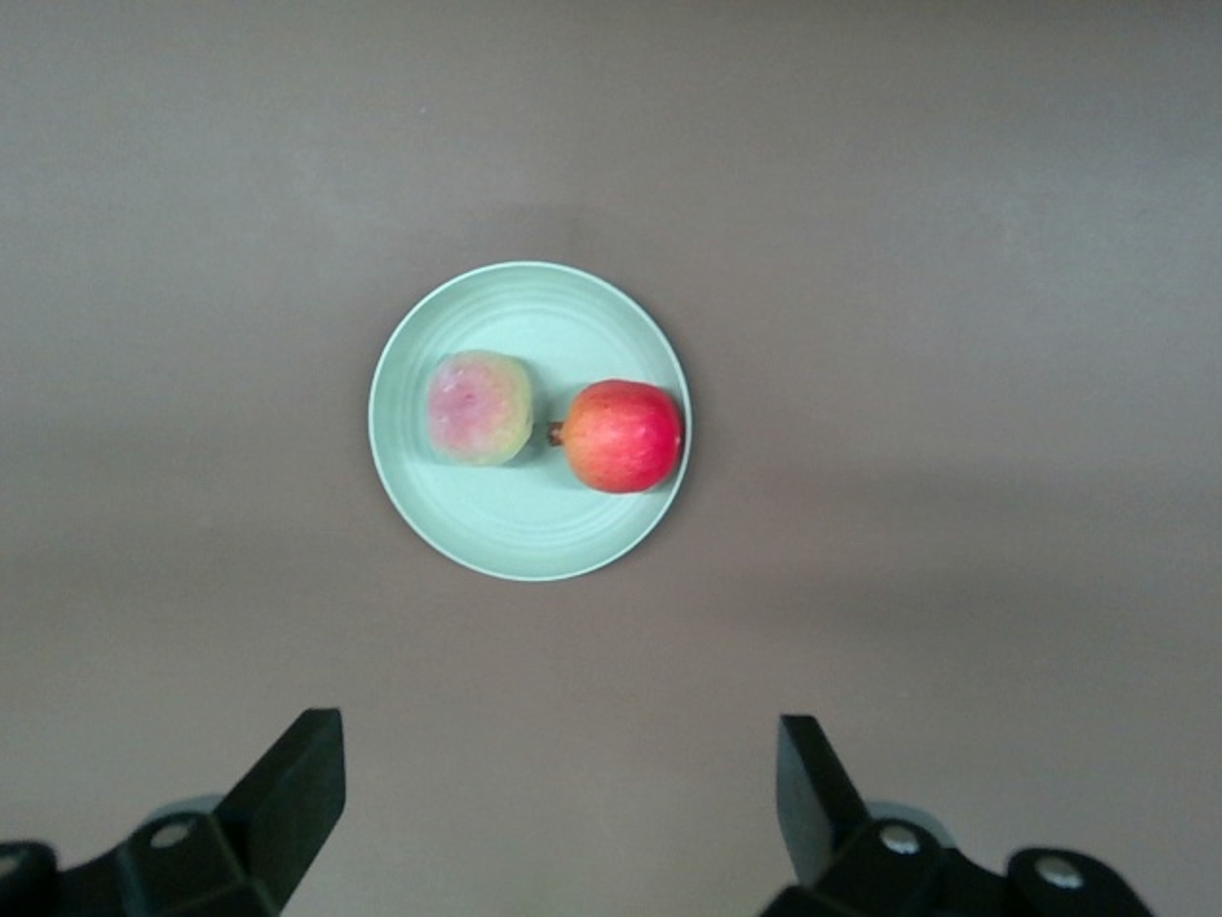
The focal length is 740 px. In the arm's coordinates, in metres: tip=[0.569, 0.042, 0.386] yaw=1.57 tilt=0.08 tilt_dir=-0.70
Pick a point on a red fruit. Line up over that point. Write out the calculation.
Red fruit: pixel (621, 430)
Going straight down, the gripper lands at: (619, 467)
Gap right in the picture ≈ 0.001 m
Gap up in the picture ≈ 0.024 m
Picture right, in the arm's axes = (cos(yaw), sin(yaw)) = (cos(1.57), sin(1.57)) = (0.001, 1.000)
Picture up, in the arm's axes = (-sin(yaw), cos(yaw)) = (-1.000, 0.001)
Move = gap right · picture right + gap up · picture up = 0.001 · (0.001, 1.000) + 0.024 · (-1.000, 0.001) = (-0.024, 0.001) m
Target = tip + move = (0.569, 0.042) + (-0.024, 0.001) = (0.545, 0.043) m
Distance to move = √((-0.024)² + 0.001²) = 0.024 m
Already lined up (within 0.02 m)? 0.024 ≥ 0.02, so no
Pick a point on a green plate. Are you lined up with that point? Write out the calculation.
Green plate: pixel (520, 520)
Going straight down, the gripper lands at: (619, 467)
Gap right in the picture ≈ -0.077 m
Gap up in the picture ≈ -0.052 m
Picture right, in the arm's axes = (cos(yaw), sin(yaw)) = (cos(1.57), sin(1.57)) = (0.001, 1.000)
Picture up, in the arm's axes = (-sin(yaw), cos(yaw)) = (-1.000, 0.001)
Move = gap right · picture right + gap up · picture up = -0.077 · (0.001, 1.000) + (-0.052) · (-1.000, 0.001) = (0.052, -0.077) m
Target = tip + move = (0.569, 0.042) + (0.052, -0.077) = (0.621, -0.035) m
Distance to move = √(0.052² + (-0.077)²) = 0.093 m
Lined up (within 0.02 m)? 0.093 ≥ 0.02, so no
